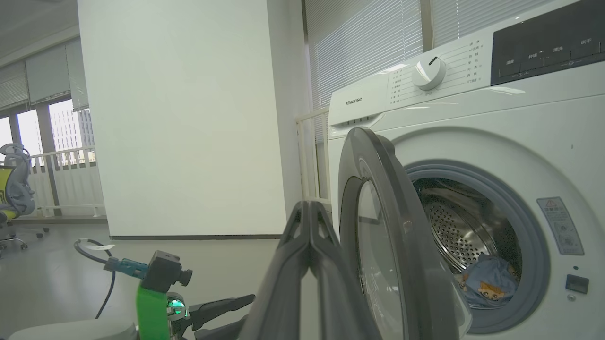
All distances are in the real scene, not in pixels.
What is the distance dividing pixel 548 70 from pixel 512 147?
0.339ft

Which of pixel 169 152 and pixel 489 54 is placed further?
pixel 169 152

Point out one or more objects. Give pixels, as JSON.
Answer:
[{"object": "steel drum", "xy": [453, 232]}]

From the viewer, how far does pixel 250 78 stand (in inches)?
62.02

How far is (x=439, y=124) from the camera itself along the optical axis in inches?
15.47

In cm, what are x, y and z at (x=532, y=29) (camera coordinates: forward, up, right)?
(28.0, 17.9, 29.4)

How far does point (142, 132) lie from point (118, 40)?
29.24 inches

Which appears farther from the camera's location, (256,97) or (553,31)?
(256,97)

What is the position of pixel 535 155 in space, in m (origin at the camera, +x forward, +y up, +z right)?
(0.298, 0.019, 0.311)

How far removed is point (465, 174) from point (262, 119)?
1.39 metres

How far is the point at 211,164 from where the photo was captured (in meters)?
1.75

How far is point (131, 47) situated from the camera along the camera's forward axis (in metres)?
1.75

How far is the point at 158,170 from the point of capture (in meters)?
1.84

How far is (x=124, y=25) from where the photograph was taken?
5.682ft

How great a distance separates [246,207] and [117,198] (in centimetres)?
119.9

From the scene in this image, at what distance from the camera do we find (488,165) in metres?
0.34

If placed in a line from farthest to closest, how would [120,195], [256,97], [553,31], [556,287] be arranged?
[120,195] → [256,97] → [556,287] → [553,31]

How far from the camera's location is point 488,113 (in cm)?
33.1
